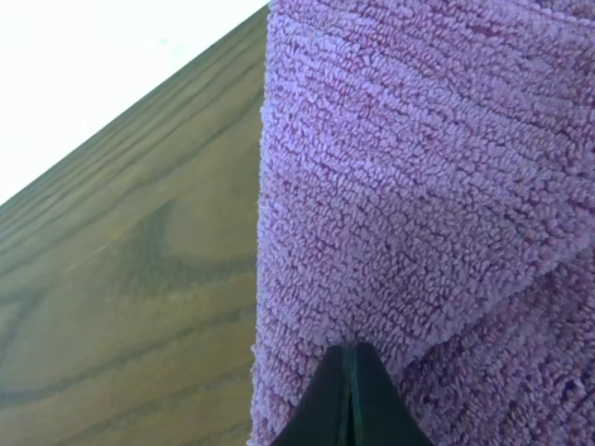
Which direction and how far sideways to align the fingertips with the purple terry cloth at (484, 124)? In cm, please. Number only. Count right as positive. +3.2
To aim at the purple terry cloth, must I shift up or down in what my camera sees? up
